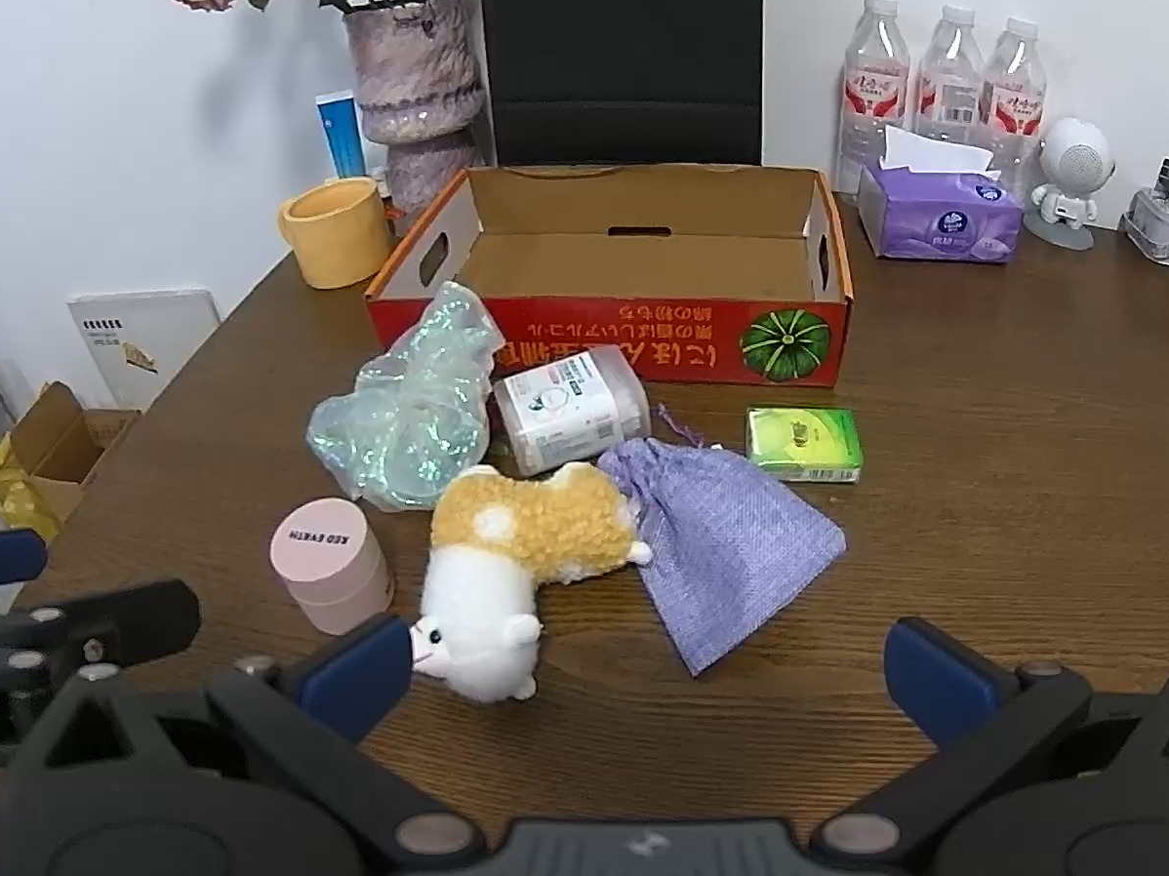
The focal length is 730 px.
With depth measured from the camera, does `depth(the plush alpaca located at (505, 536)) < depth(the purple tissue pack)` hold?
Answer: yes
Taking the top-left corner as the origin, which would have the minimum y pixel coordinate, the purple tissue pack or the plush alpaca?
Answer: the purple tissue pack
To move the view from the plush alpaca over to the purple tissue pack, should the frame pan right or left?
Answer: right
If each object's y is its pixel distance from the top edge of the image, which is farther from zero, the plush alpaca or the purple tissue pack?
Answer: the plush alpaca
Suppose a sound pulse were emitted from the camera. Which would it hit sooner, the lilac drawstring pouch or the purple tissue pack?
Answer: the lilac drawstring pouch
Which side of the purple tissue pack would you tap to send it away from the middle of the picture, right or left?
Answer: left
